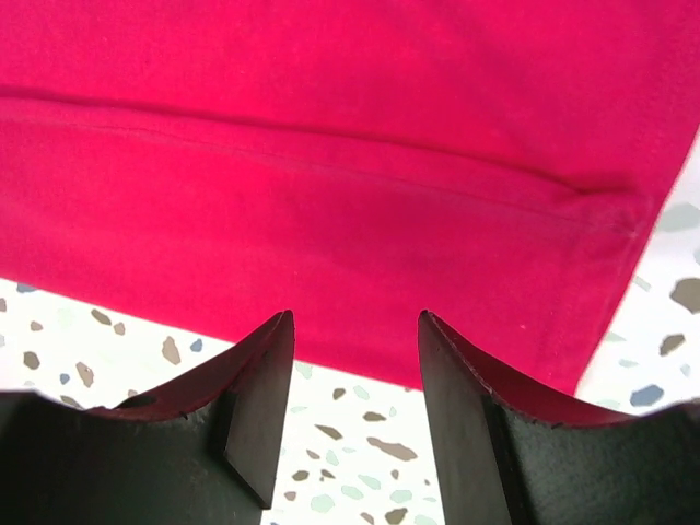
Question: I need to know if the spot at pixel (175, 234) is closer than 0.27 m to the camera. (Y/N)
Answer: Y

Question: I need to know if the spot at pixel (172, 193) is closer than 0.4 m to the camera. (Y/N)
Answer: Y

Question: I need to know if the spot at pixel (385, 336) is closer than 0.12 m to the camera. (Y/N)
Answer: N

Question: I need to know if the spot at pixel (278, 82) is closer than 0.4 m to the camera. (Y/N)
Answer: Y

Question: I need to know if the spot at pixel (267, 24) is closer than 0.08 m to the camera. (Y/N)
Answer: N

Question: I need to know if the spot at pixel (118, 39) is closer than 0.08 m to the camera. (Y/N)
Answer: N

